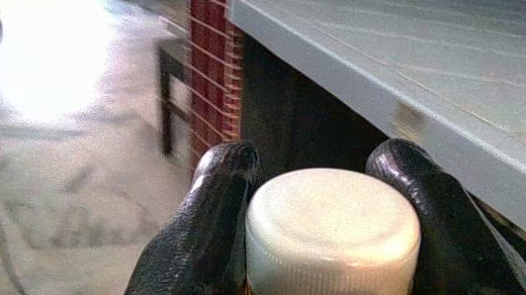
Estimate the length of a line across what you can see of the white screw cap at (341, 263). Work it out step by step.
Actual size ≈ 2.7 cm
Opposite edges: (247, 263), (416, 263)
Size in the image = 416 - 247 = 169 px
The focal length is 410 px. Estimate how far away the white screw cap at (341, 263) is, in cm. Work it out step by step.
Distance = focal length * actual size / size in the image = 410 * 2.7 / 169 = 6.6 cm
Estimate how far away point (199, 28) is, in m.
0.738
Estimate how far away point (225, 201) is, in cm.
7.0
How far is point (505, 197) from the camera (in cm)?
27.2
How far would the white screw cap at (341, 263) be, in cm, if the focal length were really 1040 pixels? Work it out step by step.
Distance = focal length * actual size / size in the image = 1040 * 2.7 / 169 = 16.6 cm
